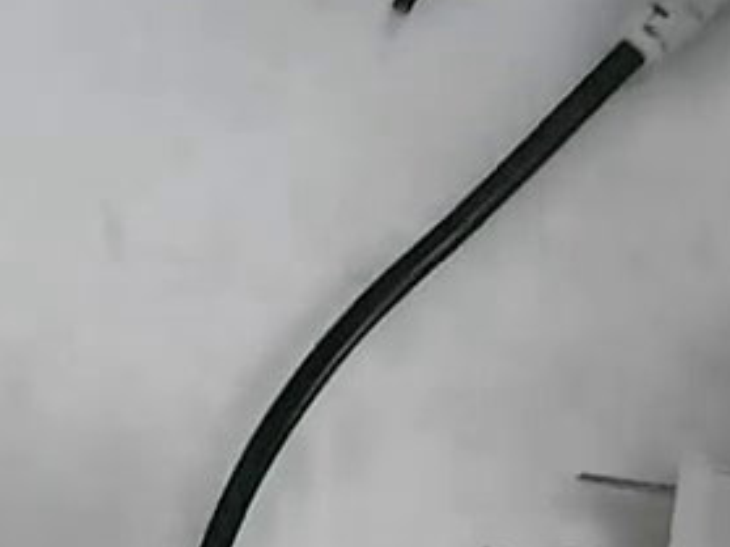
(1) What's the z-distance of the point at <597, 323> from the camera?
Solution: 0.180 m
(2) Along the viewing direction, how far away is the point at <302, 145>?
Solution: 0.186 m
(3) How far back from the lens is the point at <37, 532>?
Solution: 0.180 m
(4) i need the depth for the point at <419, 116>
Solution: 0.185 m
(5) Quick check: how far is the point at <302, 145> from the point at <116, 438>?
Solution: 0.054 m
(6) How far from the camera would you say the point at <393, 477> is?
Solution: 0.178 m
(7) Let me know the depth of the point at <48, 64>.
Solution: 0.190 m
(8) Give the depth of the point at <116, 438> relative to the camera.
Solution: 0.181 m
